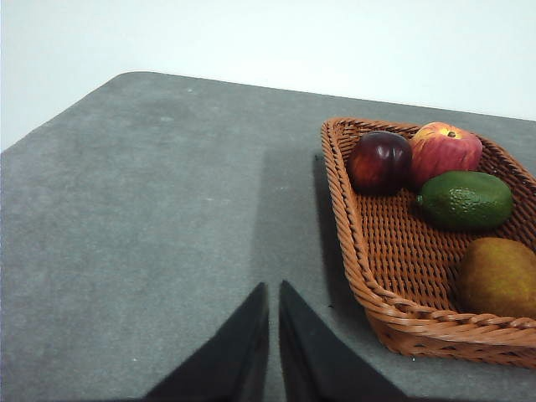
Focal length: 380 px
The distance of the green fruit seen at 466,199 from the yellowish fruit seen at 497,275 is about 97 millimetres.
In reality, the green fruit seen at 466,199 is 54 millimetres wide.
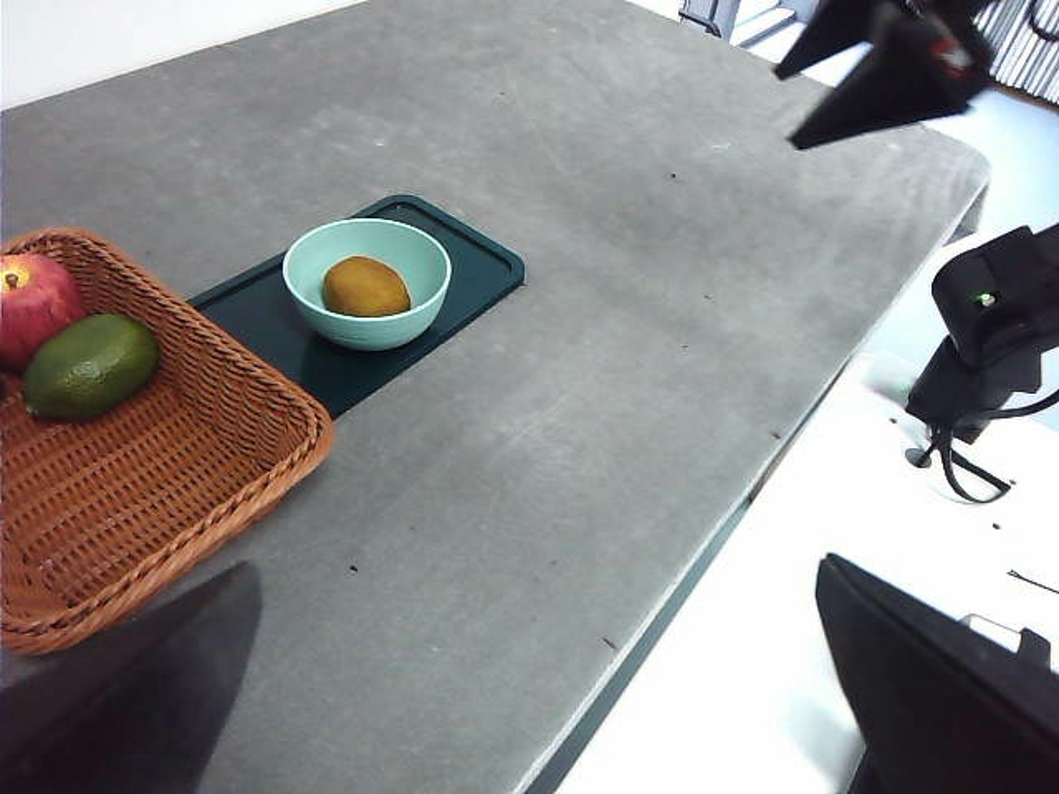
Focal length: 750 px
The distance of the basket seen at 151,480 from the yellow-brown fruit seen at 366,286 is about 195 millimetres.
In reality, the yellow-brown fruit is 61 millimetres wide.
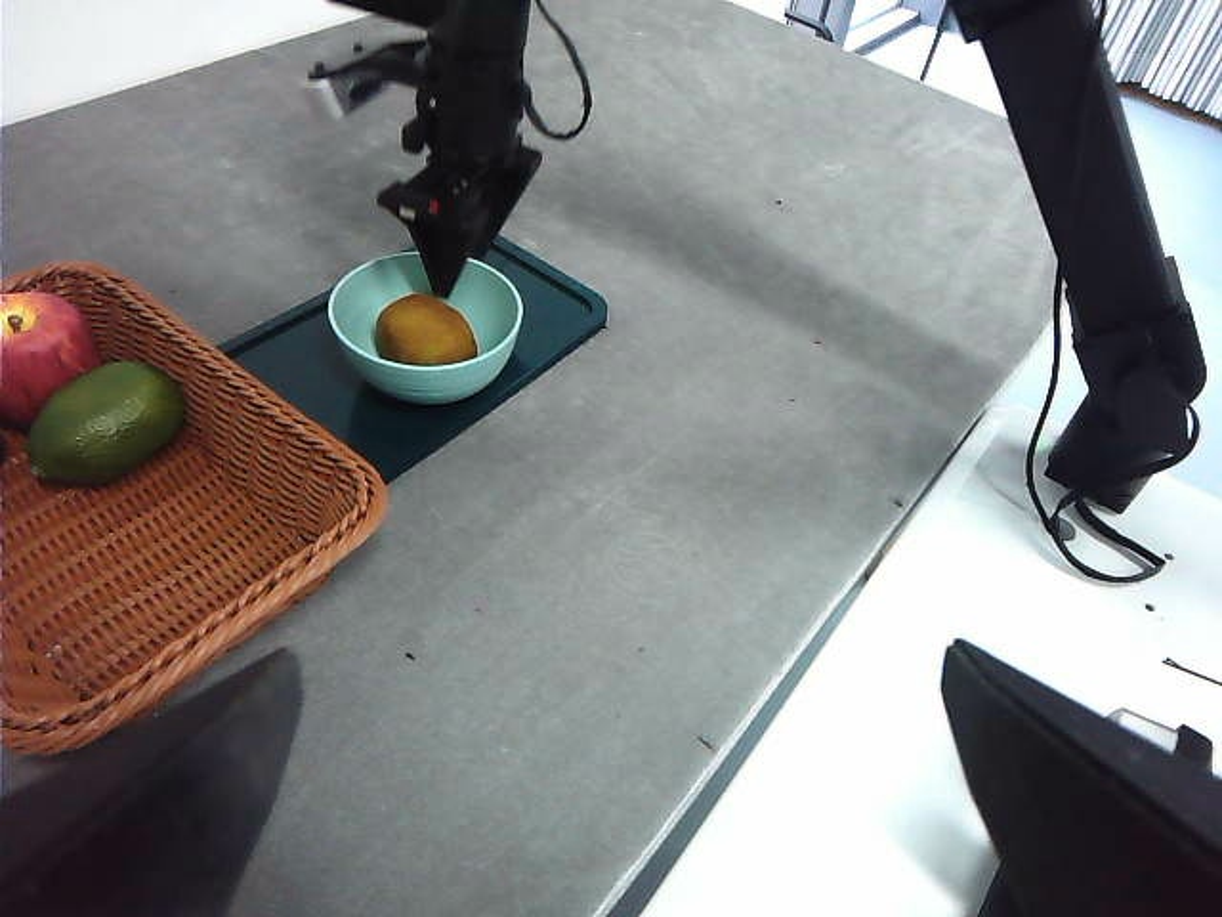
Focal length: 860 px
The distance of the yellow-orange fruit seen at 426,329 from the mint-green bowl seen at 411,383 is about 40 millimetres.
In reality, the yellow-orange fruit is 61 millimetres wide.
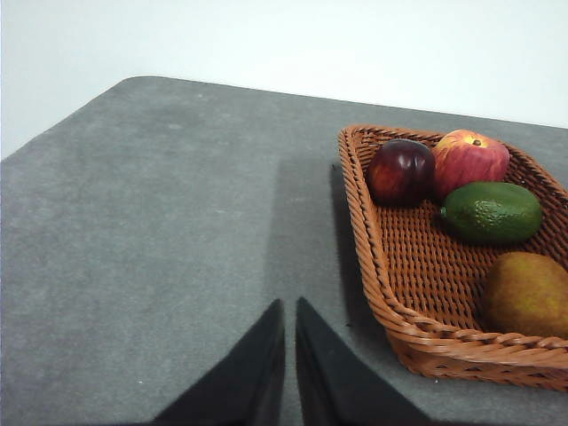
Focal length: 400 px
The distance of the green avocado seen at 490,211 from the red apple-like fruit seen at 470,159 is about 61 millimetres.
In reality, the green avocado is 53 millimetres wide.
